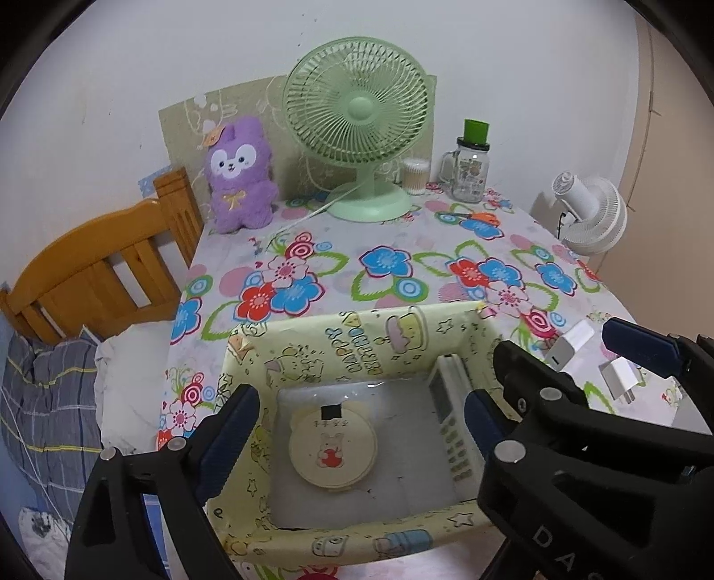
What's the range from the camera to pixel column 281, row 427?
22.2 cm
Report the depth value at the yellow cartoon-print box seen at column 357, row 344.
20.8 cm
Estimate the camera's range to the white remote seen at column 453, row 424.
19.2 cm
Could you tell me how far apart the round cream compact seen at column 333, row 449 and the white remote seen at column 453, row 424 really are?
9.8 cm
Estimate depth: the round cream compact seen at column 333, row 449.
20.2 cm
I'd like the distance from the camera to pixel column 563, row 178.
57.8 cm
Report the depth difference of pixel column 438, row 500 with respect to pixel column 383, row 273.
-19.9 cm
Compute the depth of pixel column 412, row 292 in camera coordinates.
34.6 cm
